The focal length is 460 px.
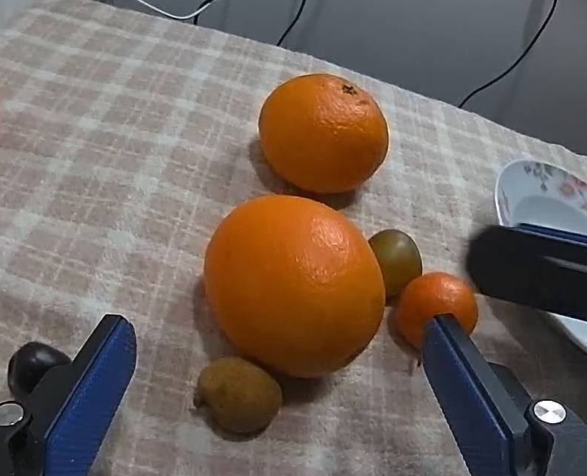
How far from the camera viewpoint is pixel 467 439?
0.083 m

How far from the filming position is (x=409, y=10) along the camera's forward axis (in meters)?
0.481

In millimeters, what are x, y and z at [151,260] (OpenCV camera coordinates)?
(-63, 11, 198)

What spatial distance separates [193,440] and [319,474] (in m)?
0.049

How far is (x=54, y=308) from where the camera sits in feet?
0.546

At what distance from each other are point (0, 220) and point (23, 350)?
79 mm

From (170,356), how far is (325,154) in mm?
126

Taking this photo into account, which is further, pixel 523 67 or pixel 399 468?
pixel 523 67

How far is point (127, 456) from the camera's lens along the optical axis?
142mm

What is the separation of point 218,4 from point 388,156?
32.5cm

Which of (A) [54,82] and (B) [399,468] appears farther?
(A) [54,82]

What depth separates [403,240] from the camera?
0.223m

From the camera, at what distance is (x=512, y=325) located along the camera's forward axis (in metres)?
0.239

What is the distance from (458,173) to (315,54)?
294 millimetres

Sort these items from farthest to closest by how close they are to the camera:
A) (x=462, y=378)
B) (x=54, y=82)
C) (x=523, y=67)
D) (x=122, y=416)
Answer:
1. (x=523, y=67)
2. (x=54, y=82)
3. (x=122, y=416)
4. (x=462, y=378)

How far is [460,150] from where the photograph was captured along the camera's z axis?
348mm

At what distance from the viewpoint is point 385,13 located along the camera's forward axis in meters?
0.487

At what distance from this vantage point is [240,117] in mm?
288

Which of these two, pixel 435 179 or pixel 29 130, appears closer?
pixel 29 130

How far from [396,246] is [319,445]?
0.101 metres

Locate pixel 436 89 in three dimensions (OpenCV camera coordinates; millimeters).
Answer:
(188, -192, 557)

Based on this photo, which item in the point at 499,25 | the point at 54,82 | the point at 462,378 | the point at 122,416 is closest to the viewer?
the point at 462,378

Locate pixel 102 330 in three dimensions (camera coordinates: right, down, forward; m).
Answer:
(-0.046, 0.023, 0.104)
